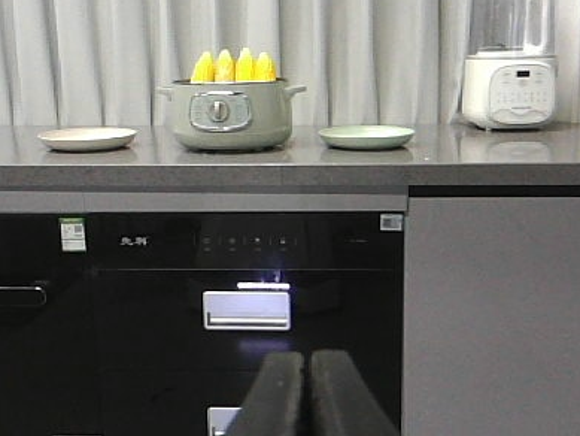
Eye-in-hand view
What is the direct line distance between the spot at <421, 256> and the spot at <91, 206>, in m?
I get 0.607 metres.
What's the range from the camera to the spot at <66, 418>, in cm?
Looks like 147.9 centimetres.
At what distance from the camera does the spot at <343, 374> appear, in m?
Looks like 0.106 metres.
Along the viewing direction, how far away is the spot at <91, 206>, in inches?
53.9 inches.
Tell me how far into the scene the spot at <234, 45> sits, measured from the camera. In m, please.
That's 1.912 metres.
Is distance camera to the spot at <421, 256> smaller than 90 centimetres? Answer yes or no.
No
